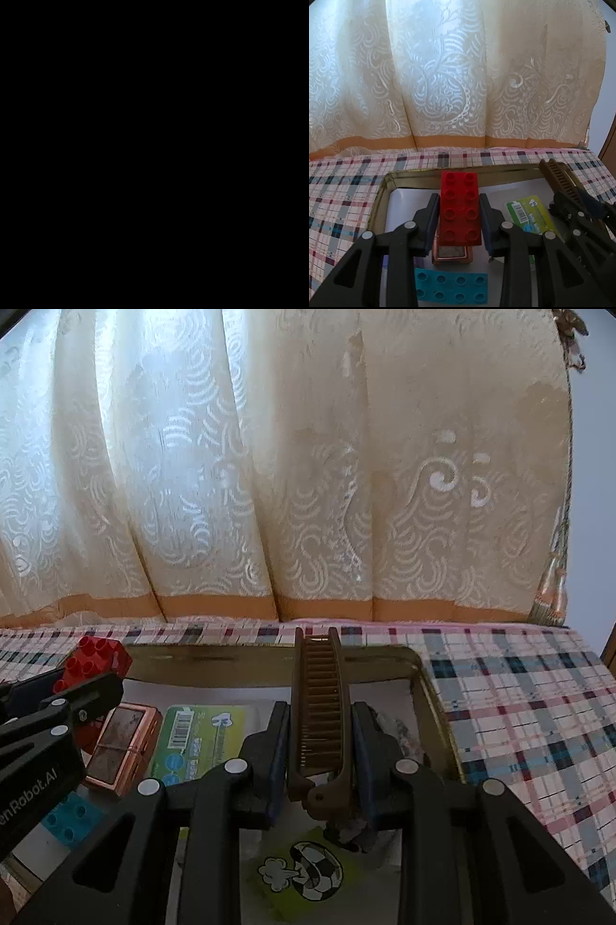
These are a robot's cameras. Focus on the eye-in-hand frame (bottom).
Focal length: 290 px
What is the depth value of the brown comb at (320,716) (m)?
Maybe 0.108 m.

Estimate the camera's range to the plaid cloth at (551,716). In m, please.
0.171 m from the camera.

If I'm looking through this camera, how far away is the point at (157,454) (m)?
It's 0.214 m away.

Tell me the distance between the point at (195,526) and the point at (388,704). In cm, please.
Close to 23.0 cm.

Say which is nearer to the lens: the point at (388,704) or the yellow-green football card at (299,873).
The yellow-green football card at (299,873) is closest.

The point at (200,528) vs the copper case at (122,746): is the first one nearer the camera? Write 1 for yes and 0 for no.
0

